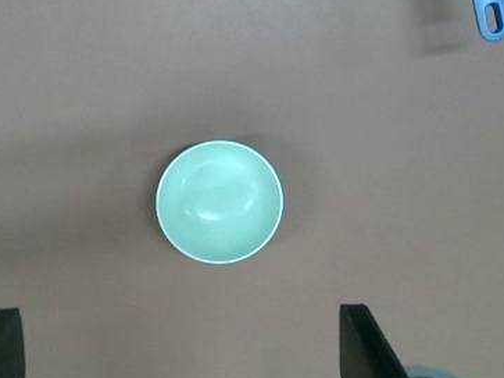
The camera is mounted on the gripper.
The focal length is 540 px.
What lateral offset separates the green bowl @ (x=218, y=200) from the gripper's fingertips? 16 mm to the right, roughly.
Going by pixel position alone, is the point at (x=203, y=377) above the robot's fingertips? No.
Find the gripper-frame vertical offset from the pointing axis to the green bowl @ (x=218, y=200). You'd move 83 mm down.
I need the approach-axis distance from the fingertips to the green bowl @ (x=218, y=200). Something like 441 mm.
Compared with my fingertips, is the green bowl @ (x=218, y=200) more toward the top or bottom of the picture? The green bowl @ (x=218, y=200) is nearer the top of the picture than the fingertips.
